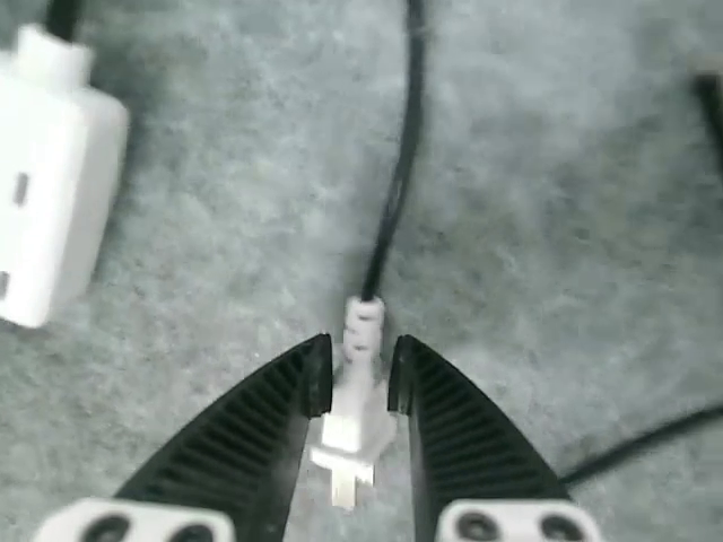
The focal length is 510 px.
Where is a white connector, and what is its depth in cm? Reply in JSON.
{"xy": [63, 130], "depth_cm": 10.7}
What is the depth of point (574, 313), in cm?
13.2
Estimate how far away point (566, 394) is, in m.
0.141
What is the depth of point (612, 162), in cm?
11.7
